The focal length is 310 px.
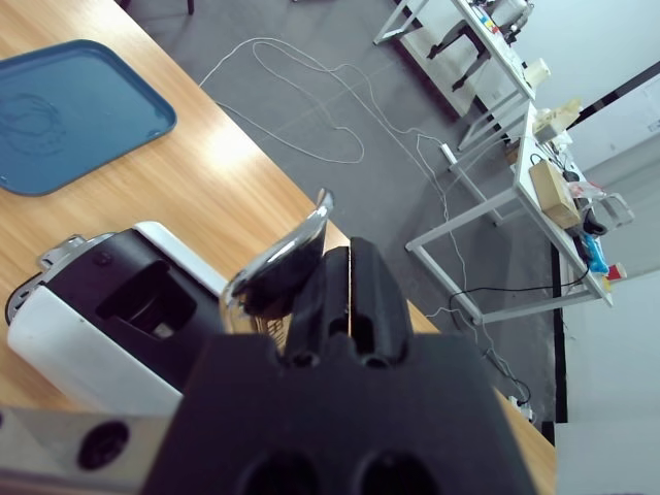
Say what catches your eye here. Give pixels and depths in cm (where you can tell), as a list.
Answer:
- silver lever (284, 248)
- machine (113, 320): 14.9 cm

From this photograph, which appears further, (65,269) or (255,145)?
(255,145)

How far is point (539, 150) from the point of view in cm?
187.5

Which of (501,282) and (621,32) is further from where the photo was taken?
(621,32)

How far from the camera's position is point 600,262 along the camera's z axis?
1.487 m

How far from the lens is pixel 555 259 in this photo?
11.278 ft

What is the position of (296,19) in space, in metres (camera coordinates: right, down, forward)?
(-0.304, -1.763, 2.200)

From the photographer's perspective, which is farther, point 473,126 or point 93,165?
point 473,126

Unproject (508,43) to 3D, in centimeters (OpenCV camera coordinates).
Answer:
(169.0, -216.9, 299.3)

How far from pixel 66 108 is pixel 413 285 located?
5.555 feet

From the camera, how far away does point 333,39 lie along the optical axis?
2409mm

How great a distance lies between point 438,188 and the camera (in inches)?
97.92

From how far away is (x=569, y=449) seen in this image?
74.43 inches

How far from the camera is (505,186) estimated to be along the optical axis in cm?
332.3

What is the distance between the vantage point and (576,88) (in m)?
3.432

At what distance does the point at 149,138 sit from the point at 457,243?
7.306 feet

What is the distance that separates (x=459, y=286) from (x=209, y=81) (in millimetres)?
1921

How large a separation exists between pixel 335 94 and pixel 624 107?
343.3 centimetres
